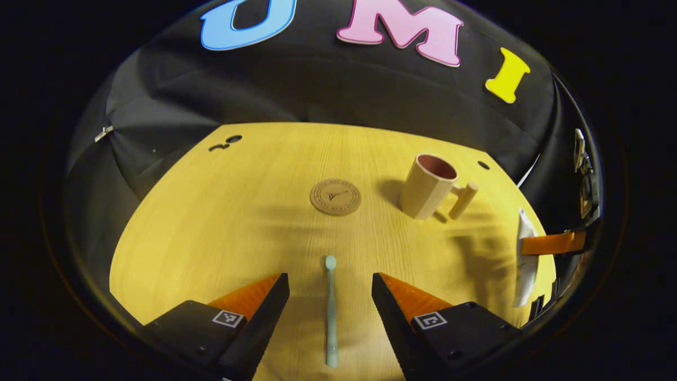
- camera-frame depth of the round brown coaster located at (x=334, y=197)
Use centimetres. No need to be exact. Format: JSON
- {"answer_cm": 32}
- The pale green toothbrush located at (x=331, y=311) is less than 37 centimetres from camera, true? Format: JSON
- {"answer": true}
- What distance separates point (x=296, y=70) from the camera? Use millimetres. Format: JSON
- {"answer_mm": 370}
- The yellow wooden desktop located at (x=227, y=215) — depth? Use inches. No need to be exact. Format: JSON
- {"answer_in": 10}
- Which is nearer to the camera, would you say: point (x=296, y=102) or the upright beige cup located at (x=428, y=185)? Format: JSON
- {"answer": "upright beige cup located at (x=428, y=185)"}
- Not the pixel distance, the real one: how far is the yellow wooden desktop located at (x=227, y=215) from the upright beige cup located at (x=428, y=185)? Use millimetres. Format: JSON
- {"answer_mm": 330}
